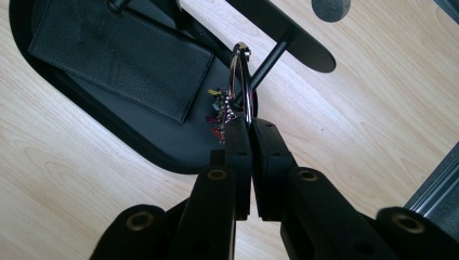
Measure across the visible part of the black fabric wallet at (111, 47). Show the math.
Actual span ~ 18.6 cm
Endpoints: (43, 16), (199, 87)
Span in the image = sqrt((199 - 43)**2 + (87 - 16)**2) = 171 px
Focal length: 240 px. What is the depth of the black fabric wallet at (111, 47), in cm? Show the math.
Depth = focal length * actual span / span in the image = 240 * 18.6 / 171 = 26.1 cm
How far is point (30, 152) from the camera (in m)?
0.285
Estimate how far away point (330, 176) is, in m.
0.307
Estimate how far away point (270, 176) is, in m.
0.079
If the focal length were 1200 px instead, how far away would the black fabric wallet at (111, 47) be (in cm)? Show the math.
Depth = focal length * actual span / span in the image = 1200 * 18.6 / 171 = 130.5 cm
